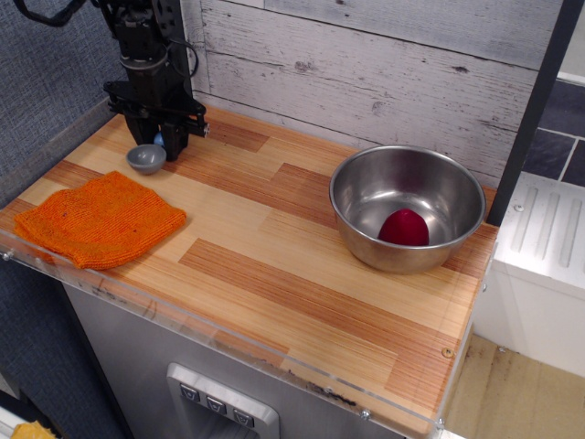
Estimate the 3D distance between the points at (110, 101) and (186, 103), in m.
0.083
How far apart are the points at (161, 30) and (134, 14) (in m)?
0.027
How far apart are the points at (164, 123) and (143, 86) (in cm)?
4.5
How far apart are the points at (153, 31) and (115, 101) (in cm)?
10.6
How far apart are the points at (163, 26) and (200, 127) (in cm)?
9.6
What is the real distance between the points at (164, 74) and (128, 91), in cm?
4.7
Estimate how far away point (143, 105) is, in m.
0.496
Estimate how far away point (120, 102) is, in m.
0.525
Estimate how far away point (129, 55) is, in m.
0.457
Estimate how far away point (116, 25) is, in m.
0.436
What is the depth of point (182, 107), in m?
0.496
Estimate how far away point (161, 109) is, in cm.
49.4
